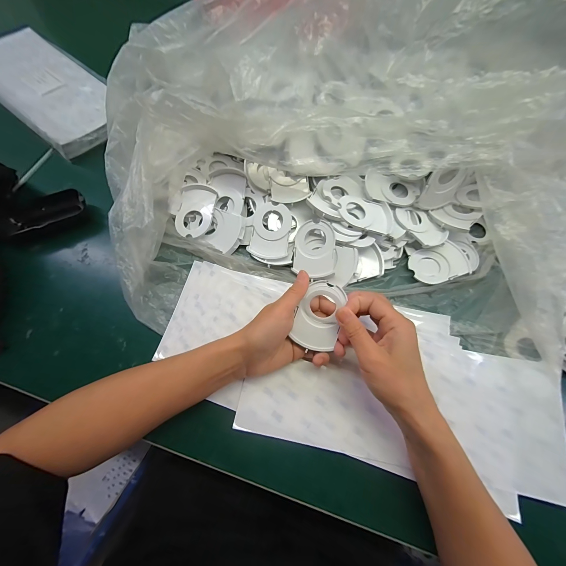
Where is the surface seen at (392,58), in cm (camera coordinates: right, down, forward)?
(14.8, -30.3, 32.9)

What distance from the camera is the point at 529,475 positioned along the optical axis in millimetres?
252

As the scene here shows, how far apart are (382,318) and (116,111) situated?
43.8 centimetres

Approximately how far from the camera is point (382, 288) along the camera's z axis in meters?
0.336

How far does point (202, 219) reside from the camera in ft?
1.138

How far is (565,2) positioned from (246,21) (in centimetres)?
36.5

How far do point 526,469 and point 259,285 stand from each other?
35.4 centimetres

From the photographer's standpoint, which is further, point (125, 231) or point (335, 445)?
point (125, 231)

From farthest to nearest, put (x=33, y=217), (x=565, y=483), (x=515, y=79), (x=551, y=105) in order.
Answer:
1. (x=33, y=217)
2. (x=515, y=79)
3. (x=551, y=105)
4. (x=565, y=483)

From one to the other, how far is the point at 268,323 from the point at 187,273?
0.517 ft

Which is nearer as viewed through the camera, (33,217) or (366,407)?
(366,407)

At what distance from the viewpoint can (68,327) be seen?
12.07 inches

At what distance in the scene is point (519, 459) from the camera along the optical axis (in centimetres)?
25.8

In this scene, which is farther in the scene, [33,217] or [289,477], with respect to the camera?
[33,217]

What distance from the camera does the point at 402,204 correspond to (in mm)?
353

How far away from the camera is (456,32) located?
298 millimetres

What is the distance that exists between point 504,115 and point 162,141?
428 millimetres

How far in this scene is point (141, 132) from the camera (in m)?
0.320

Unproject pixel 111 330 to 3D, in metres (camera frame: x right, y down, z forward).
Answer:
(-0.217, 0.060, 0.308)

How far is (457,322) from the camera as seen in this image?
31.7cm

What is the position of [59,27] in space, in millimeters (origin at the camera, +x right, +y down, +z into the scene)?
(-1076, -1230, 1173)

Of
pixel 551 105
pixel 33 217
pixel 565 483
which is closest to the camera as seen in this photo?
pixel 565 483

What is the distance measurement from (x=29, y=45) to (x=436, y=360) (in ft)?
2.803
